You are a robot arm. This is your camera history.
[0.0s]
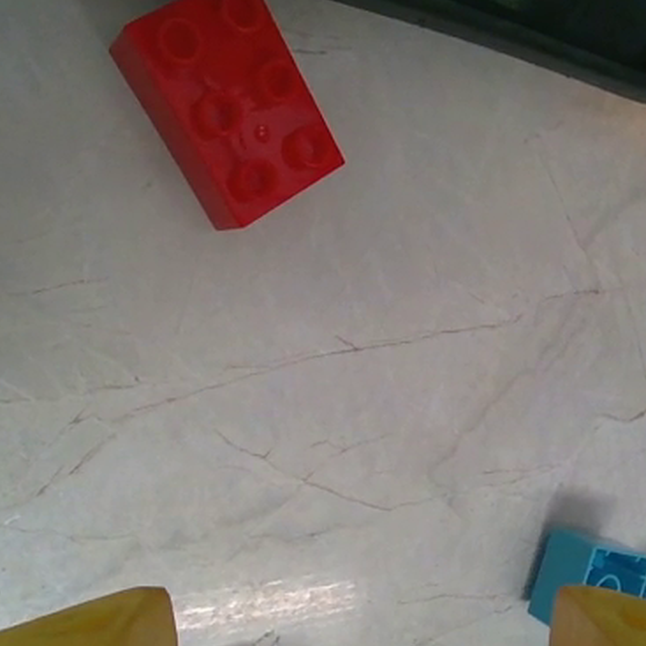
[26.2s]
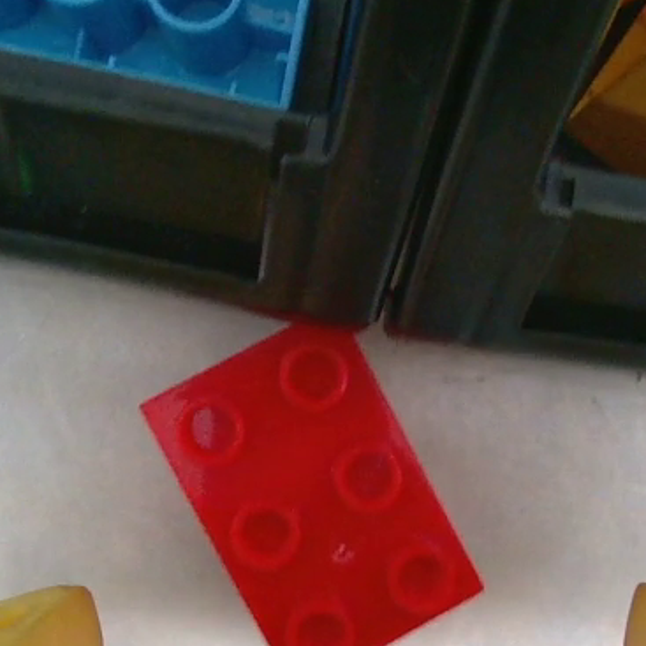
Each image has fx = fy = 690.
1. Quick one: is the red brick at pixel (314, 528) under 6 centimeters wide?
yes
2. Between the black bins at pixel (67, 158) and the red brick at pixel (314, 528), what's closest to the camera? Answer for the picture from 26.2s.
black bins
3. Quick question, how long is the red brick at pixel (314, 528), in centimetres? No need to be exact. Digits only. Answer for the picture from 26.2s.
5
